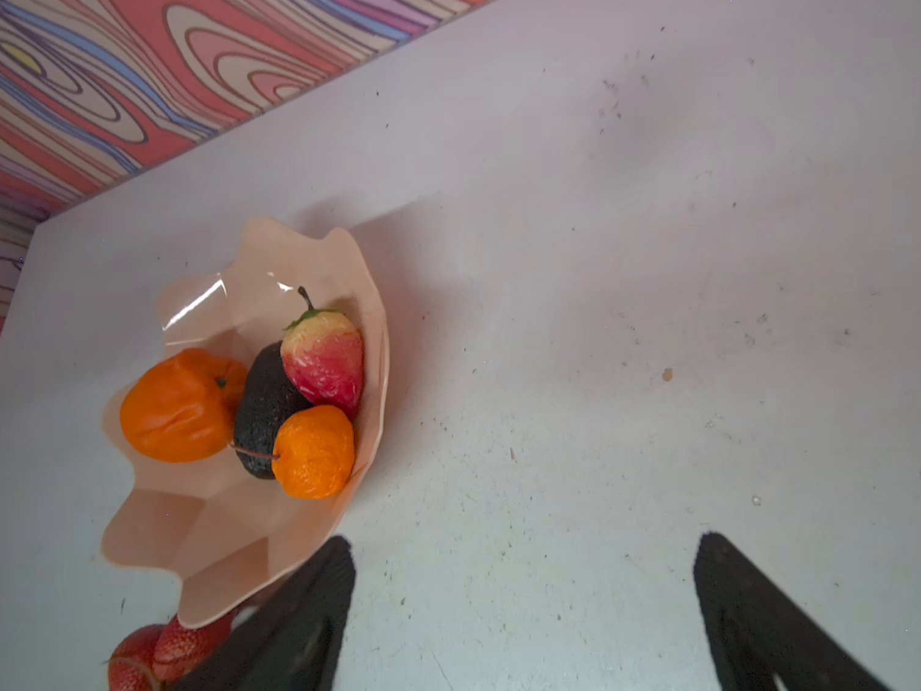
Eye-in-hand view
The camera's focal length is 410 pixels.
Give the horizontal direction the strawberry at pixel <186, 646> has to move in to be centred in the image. Right.
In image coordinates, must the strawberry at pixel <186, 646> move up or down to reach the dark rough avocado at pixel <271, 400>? Up.
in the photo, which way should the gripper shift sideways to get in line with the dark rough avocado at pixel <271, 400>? Left.
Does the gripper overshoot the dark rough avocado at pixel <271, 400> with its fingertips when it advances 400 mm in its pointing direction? Yes.
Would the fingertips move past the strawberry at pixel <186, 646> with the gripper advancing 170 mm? Yes.
